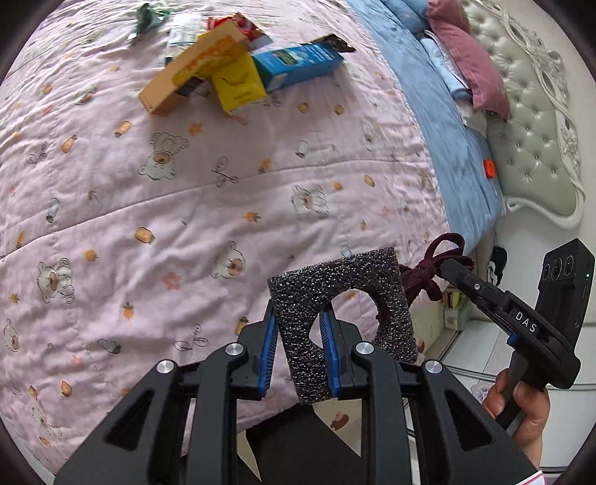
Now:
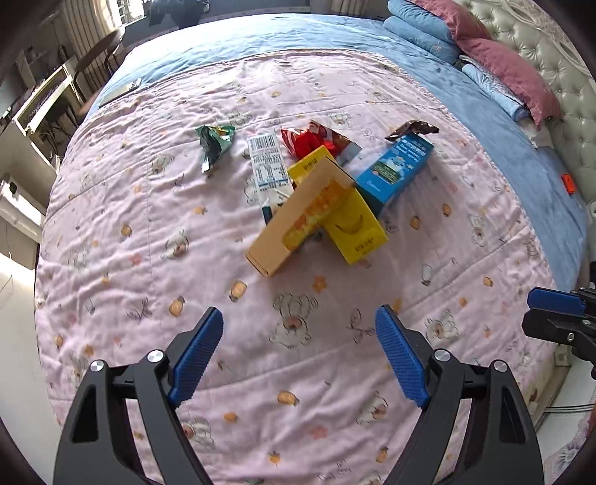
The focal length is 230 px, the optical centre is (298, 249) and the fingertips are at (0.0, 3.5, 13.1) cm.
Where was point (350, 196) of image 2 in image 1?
[242, 56]
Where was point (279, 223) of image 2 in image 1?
[175, 65]
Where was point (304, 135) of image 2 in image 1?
[225, 19]
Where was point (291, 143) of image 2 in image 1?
[212, 26]
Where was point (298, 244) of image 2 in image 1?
[184, 81]
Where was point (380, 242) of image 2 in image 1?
[257, 96]
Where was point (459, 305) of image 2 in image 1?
[333, 187]
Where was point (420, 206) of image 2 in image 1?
[313, 98]
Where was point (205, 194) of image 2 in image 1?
[124, 57]
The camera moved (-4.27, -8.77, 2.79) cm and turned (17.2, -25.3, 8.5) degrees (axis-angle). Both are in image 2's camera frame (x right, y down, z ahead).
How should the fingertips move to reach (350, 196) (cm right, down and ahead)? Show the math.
Match in image 1: (242, 56)
Lens distortion: too large to triangulate
Estimated depth ≈ 21.9 cm
Right of the camera ≈ 5.1 cm
Down from the camera ≈ -5.2 cm
Offset = (right, down, depth) − fingertips = (5.1, -5.2, 21.9) − (0.0, 3.5, 13.1) = (5.1, -8.7, 8.8) cm
Would the fingertips close on that exact spot? no
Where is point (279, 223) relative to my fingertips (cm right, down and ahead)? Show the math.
Match in image 1: (175, 65)
Lens distortion: too large to triangulate
Estimated depth ≈ 20.9 cm
Right of the camera = (x − centre x) × depth / focal length = (279 − 298) × 20.9 / 230 = -1.7 cm
Down from the camera = (y − centre y) × depth / focal length = (223 − 249) × 20.9 / 230 = -2.4 cm
Offset = (right, down, depth) − fingertips = (-1.7, -2.4, 20.9) − (0.0, 3.5, 13.1) = (-1.7, -5.9, 7.8) cm
Would the fingertips close on that exact spot? no
